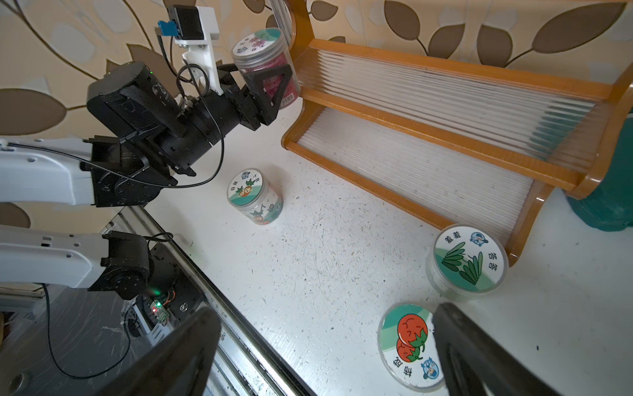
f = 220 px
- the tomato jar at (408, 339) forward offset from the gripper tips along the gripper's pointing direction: 9.7 cm.
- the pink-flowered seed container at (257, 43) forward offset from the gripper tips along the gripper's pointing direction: 33.5 cm.
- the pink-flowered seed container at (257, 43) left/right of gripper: Left.
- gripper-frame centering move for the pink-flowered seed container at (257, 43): 10.2 cm to the left, 12.9 cm up.
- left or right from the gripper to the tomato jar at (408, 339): Right.
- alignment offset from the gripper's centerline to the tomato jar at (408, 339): 9.9 cm to the right, 16.7 cm down.
